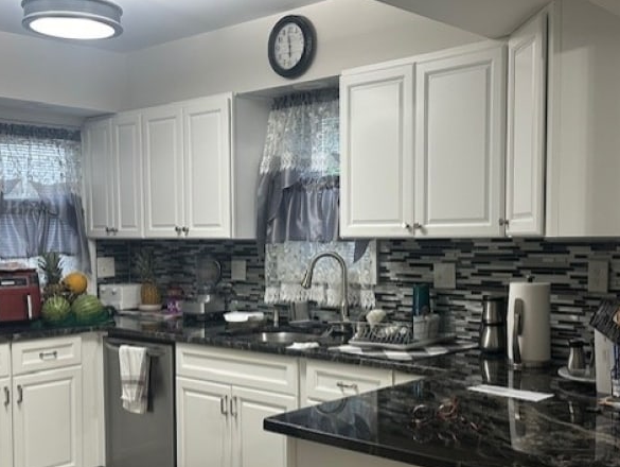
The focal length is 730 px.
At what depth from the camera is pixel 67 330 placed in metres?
3.92

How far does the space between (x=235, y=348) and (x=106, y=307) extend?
1487mm

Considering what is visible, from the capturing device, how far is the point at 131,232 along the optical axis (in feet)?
14.5

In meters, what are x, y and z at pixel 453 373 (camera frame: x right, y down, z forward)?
(0.51, 0.49, 2.56)

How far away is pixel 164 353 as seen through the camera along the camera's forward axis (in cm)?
364

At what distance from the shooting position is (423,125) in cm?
304

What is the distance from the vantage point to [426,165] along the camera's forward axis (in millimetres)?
3032

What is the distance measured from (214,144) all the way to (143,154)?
2.01 feet

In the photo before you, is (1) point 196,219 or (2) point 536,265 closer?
(2) point 536,265

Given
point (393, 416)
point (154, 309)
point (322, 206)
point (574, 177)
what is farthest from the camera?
point (154, 309)

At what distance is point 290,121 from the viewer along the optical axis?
12.9 ft

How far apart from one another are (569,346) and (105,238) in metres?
3.05

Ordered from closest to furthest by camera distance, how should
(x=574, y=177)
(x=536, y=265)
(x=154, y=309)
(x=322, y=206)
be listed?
(x=574, y=177)
(x=536, y=265)
(x=322, y=206)
(x=154, y=309)

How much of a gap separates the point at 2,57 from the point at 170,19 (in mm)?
981

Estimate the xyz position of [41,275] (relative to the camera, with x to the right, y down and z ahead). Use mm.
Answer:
(-1678, 263, 4579)

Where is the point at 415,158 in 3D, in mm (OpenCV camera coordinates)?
(443, -311, 3059)

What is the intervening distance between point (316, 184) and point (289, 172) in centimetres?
18

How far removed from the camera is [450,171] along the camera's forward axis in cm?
296

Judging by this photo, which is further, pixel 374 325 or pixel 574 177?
pixel 374 325

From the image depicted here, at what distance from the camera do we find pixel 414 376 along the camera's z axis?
8.80 feet

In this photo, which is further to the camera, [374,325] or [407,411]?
[374,325]

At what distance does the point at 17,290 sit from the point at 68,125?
4.01ft

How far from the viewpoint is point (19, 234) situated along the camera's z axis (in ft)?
14.6
